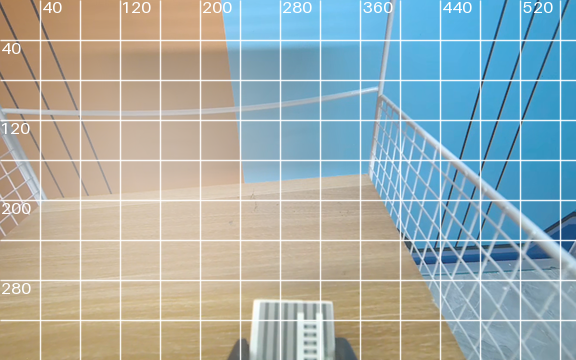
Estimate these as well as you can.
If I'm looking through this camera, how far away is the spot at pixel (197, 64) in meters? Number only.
0.357

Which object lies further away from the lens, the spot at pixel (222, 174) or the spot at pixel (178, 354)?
spot at pixel (222, 174)

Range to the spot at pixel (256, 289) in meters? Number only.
0.165

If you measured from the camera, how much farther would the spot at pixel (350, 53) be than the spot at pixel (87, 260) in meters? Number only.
0.160

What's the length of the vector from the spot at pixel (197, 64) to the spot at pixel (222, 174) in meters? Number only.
0.146

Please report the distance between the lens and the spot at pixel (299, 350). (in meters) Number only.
0.086

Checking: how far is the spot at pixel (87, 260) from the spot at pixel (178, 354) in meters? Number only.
0.104

